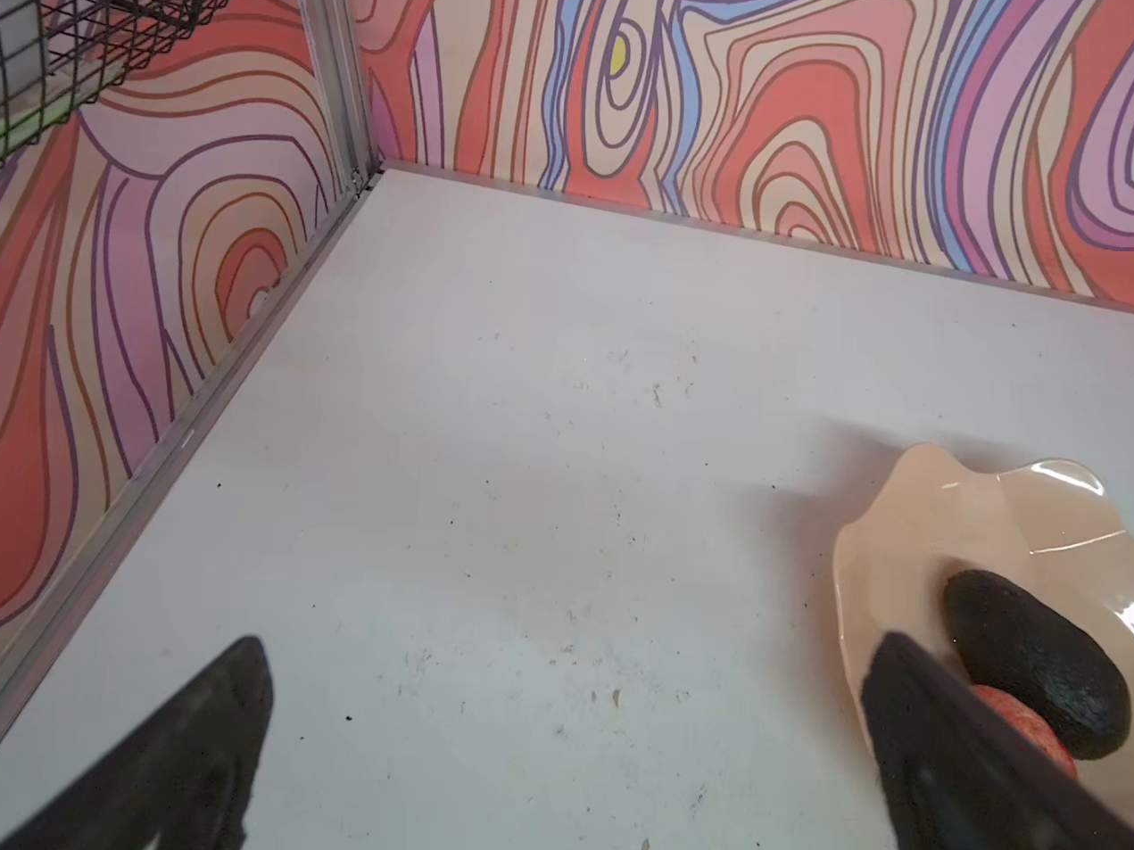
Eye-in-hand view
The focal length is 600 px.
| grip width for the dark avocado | 5 cm |
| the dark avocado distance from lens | 32 cm |
